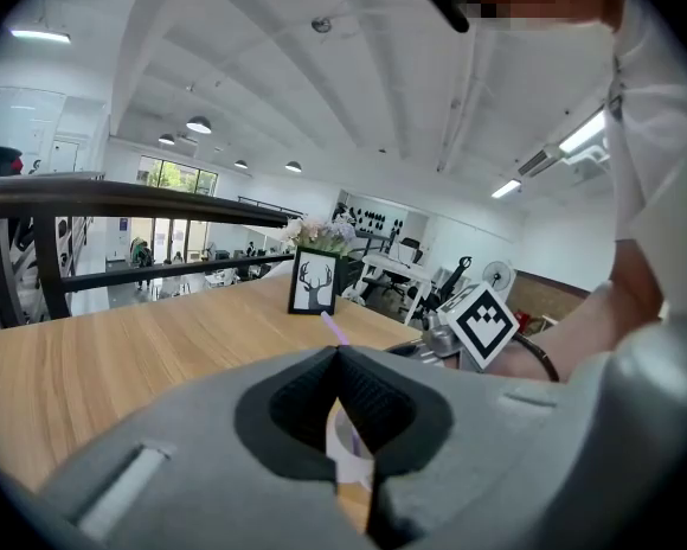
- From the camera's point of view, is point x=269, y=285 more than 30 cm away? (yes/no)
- yes
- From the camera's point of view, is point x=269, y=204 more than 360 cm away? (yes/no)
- yes
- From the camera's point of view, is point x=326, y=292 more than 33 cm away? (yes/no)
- yes
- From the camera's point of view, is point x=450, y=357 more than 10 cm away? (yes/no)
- yes
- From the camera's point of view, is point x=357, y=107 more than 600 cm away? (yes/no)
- no
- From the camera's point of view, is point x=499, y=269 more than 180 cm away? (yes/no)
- yes
